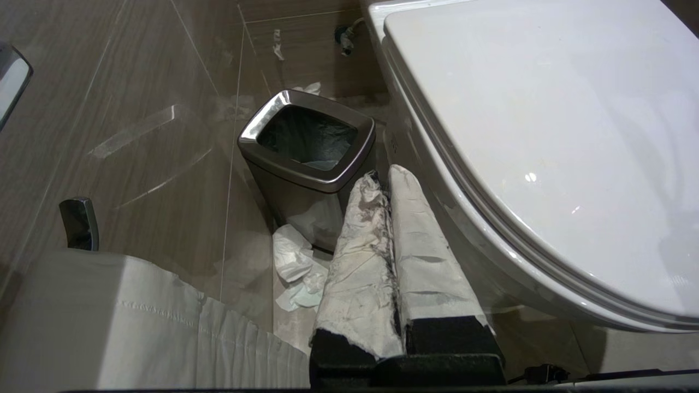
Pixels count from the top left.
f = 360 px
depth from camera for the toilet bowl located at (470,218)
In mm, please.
418 millimetres
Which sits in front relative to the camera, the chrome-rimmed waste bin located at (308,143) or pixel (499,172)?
Pixel (499,172)
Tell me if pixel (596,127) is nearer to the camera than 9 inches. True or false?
False
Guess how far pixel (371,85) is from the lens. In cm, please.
113.3 centimetres
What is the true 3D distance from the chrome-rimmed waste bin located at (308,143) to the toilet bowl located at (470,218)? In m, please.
0.475 metres
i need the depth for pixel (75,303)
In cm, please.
18.3 centimetres
